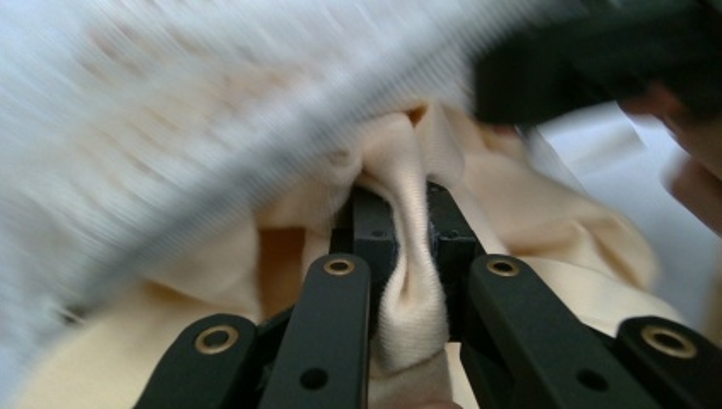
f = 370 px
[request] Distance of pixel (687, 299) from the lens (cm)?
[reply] It's roughly 19cm from the lens.
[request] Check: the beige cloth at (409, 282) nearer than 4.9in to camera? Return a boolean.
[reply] True
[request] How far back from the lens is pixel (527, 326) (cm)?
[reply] 6cm.
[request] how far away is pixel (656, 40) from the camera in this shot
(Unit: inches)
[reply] Roughly 4in.
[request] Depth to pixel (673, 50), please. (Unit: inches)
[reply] That's 4in.
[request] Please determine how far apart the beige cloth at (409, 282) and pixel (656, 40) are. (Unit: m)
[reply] Estimated: 0.09m.
